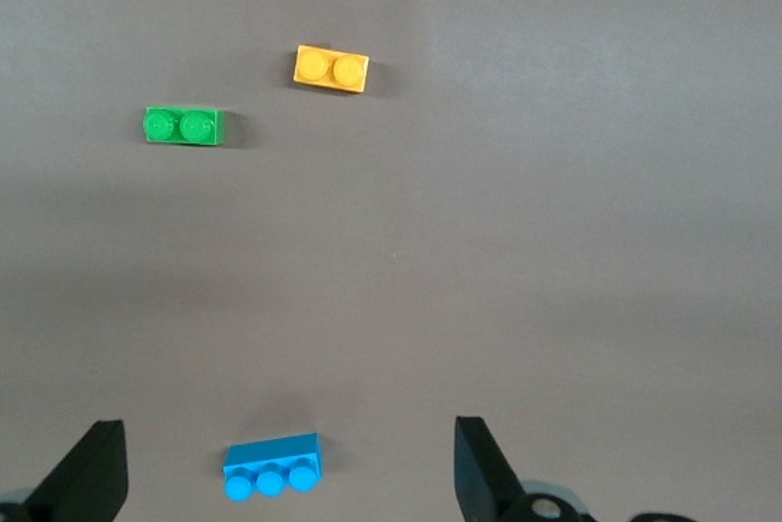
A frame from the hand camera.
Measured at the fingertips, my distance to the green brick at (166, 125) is 37 cm.
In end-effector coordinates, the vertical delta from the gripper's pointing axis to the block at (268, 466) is 22 cm down.
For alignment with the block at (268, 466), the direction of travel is left.
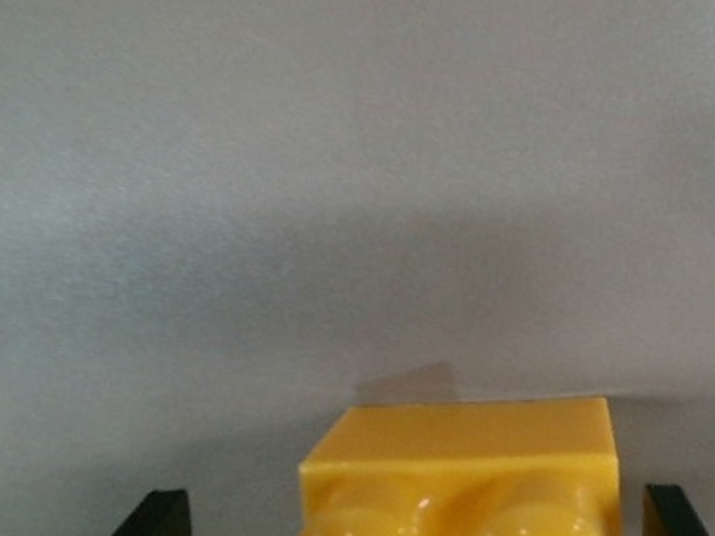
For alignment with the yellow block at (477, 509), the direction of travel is right.
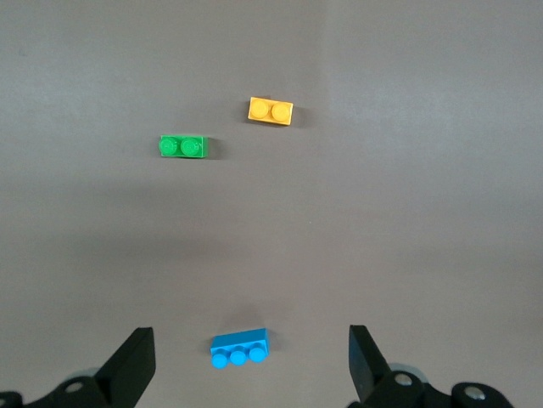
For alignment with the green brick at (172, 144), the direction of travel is left.
